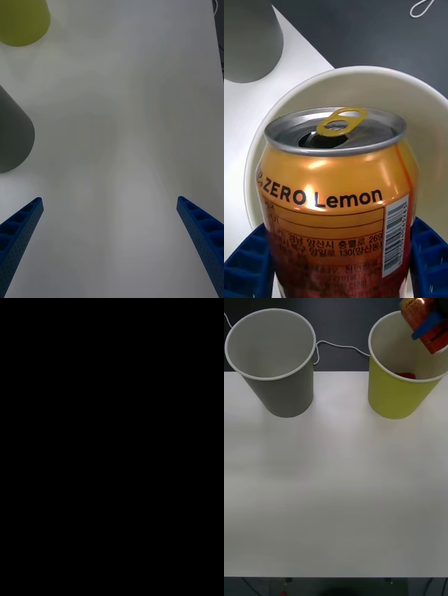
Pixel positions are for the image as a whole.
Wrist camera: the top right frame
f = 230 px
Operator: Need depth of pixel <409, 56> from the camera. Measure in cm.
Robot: 47.1 cm
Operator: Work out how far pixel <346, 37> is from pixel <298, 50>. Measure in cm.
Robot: 10.6 cm
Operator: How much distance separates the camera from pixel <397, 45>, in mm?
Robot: 474 mm
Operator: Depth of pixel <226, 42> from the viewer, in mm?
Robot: 296 mm
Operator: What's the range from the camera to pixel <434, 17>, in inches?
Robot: 18.7 in
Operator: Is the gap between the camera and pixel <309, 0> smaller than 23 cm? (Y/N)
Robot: N
